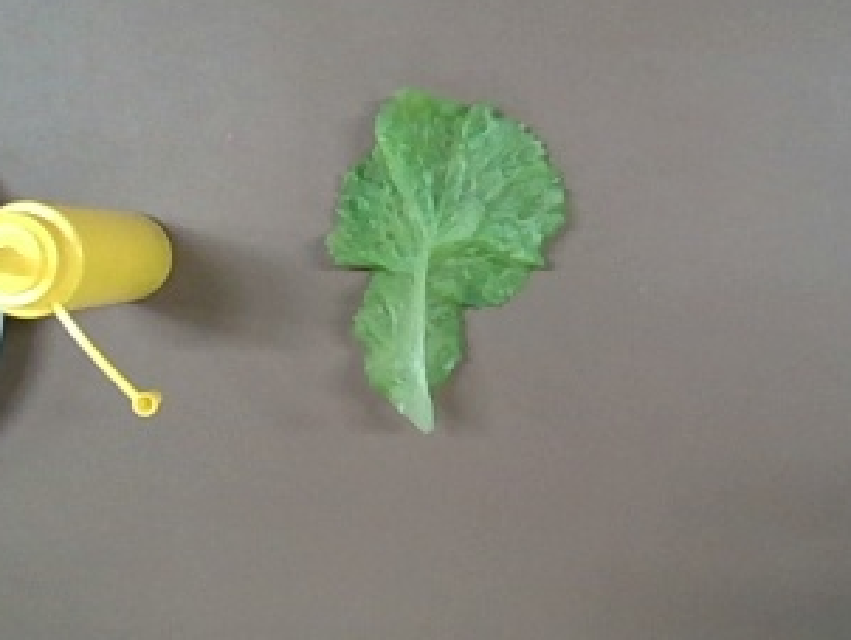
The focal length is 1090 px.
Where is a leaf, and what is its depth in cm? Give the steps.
Position in the image: (455, 207)
Endpoints: (358, 338), (509, 119)
Apparent size = √((509 − 358)² + (338 − 119)²) = 266 px
Physical size ≈ 13.9 cm
Distance from the camera = focal length × physical size ÷ apparent size = 1090 × 13.9 ÷ 266 = 57.0 cm
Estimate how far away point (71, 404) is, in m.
0.59
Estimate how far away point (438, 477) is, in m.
0.59
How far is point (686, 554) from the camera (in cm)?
59.6
